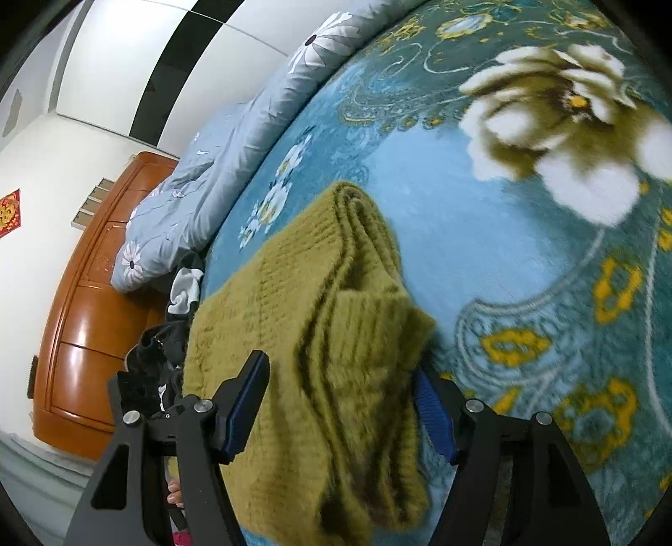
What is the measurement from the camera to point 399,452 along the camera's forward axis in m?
0.10

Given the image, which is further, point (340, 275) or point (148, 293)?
point (148, 293)

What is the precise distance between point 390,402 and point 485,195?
108mm

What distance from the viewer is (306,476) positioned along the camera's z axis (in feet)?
0.29

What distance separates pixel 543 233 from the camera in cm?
8.0

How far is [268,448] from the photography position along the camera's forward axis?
0.11 meters

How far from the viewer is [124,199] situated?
3.248 feet

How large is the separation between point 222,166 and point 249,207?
0.27 m

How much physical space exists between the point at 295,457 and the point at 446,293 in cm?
10.3

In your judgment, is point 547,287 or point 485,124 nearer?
point 547,287

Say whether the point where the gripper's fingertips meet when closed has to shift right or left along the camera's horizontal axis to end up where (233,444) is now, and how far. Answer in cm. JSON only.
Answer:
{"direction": "left", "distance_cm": 3.3}

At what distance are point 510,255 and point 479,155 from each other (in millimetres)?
64

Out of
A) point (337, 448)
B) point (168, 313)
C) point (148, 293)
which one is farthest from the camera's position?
point (148, 293)

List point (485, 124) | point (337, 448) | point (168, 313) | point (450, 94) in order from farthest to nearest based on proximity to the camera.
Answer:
point (168, 313) → point (450, 94) → point (485, 124) → point (337, 448)

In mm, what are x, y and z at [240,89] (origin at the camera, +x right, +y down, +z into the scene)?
(-612, -1289, 1221)

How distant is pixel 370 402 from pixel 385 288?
4.9cm

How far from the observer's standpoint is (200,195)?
71.0 cm

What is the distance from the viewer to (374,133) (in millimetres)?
204

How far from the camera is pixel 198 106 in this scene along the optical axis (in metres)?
1.24

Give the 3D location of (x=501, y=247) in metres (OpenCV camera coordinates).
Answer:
(0.074, -0.018, 0.096)

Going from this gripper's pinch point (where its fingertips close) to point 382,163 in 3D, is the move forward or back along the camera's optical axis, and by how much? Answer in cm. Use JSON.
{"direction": "forward", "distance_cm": 5.2}

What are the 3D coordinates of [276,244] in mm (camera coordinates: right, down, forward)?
(-38, -28, 163)

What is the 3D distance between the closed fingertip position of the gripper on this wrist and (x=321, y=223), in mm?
72

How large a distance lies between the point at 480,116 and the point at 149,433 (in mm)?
228

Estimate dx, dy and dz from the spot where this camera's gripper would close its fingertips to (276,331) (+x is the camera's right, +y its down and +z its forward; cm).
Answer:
(-3.1, -1.4, 0.2)

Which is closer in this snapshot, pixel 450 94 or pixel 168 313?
pixel 450 94

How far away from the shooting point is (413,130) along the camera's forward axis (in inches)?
6.41
